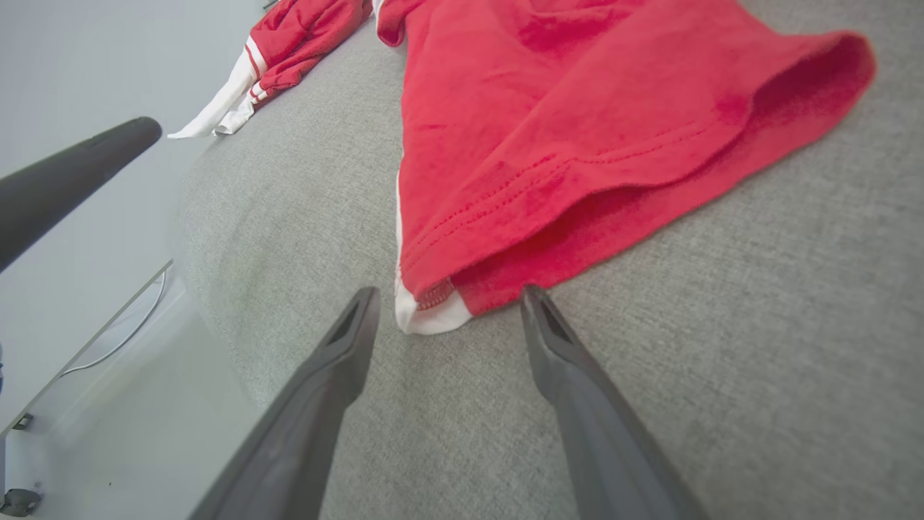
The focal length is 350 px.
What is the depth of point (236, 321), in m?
0.197
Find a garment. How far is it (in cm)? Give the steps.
Location: (598, 109)
Endpoints: (400, 167), (817, 139)
Size in pixels = sqrt((817 - 400)^2 + (167 - 139)^2) = 418 px
Physical size ≈ 13.1 cm
Depth = focal length * physical size / size in pixels = 350 * 13.1 / 418 = 11.0 cm
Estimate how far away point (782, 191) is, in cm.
8.8
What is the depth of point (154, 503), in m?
0.504
